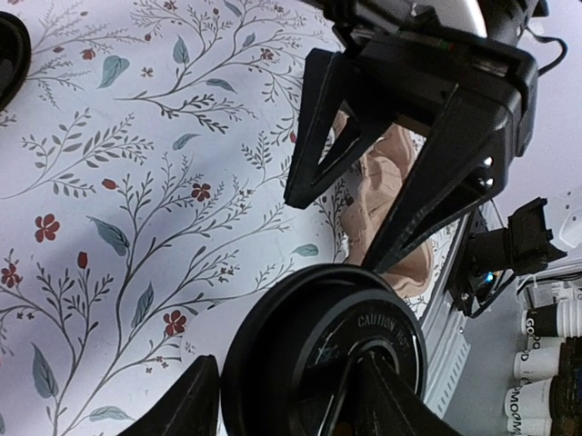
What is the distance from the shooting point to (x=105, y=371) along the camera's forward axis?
0.14 meters

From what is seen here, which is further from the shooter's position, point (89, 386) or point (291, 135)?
point (291, 135)

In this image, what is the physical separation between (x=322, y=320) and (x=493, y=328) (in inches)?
20.46

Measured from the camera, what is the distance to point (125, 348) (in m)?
0.15

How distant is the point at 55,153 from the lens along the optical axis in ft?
0.50

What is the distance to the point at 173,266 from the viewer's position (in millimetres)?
181

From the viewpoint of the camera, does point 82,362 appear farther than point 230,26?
No

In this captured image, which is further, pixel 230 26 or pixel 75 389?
pixel 230 26

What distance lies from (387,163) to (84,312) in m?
0.26

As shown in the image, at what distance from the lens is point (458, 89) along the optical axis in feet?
0.30

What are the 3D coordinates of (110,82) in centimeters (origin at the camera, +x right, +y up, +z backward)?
(-12.6, 9.3, -18.1)

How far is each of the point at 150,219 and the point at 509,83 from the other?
19.6 cm

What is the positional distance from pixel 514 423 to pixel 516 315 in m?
0.24

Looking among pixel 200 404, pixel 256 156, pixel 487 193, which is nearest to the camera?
pixel 200 404

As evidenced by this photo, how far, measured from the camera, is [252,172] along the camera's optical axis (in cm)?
23.3

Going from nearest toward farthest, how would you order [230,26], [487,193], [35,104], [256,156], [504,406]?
[487,193] → [35,104] → [256,156] → [230,26] → [504,406]

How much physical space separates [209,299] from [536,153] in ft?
2.02

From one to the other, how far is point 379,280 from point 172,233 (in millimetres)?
130

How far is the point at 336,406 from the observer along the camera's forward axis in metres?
0.08

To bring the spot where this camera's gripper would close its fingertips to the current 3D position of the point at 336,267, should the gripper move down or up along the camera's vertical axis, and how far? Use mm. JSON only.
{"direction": "up", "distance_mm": 33}

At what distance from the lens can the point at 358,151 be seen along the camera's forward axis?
0.556ft

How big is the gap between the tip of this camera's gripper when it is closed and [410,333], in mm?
47

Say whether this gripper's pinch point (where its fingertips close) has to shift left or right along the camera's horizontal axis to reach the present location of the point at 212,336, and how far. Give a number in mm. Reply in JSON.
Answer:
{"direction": "left", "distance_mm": 48}

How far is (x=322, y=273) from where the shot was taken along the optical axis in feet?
0.33

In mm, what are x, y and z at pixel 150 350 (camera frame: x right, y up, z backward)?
(-82, -81, -159)

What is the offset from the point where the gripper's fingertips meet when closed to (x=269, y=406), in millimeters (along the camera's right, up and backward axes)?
(-6, -1, 20)

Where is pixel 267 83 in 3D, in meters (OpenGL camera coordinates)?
(-0.019, 0.119, -0.267)
